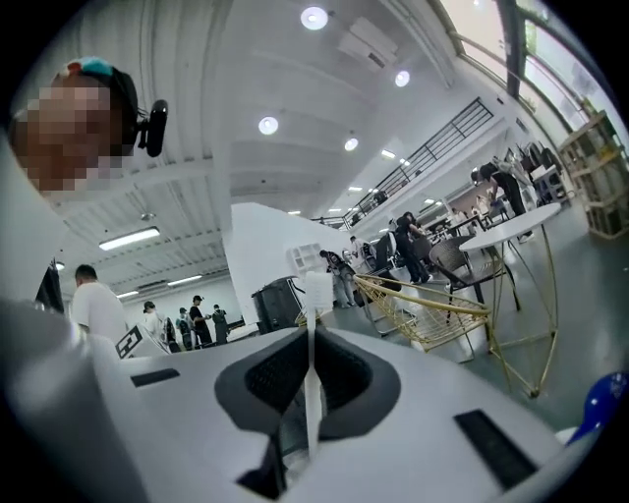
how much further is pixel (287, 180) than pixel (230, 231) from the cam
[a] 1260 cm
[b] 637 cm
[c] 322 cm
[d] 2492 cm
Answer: [c]
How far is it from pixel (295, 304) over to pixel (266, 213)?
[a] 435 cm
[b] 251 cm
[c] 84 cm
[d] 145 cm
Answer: [b]
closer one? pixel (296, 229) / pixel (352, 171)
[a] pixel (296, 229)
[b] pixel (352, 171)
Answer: [a]
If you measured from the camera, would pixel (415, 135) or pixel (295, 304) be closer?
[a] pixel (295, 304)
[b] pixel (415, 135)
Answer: [a]
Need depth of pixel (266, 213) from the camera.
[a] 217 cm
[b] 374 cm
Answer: [b]
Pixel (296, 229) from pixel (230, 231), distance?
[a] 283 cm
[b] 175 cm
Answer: [b]
